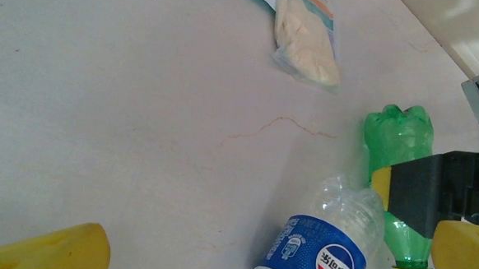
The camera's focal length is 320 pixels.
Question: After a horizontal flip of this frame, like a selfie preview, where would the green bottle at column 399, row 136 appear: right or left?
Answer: Left.

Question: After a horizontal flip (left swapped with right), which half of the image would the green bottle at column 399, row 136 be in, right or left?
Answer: Left.

